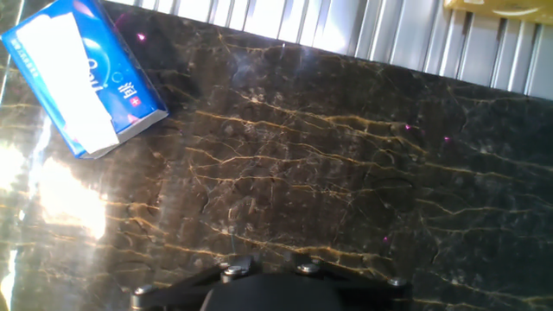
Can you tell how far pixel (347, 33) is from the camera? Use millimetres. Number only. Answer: 431
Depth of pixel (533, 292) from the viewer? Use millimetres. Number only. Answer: 429
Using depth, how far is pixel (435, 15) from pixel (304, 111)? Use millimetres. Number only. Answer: 181
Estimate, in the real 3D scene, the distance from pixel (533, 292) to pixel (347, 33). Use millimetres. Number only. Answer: 350
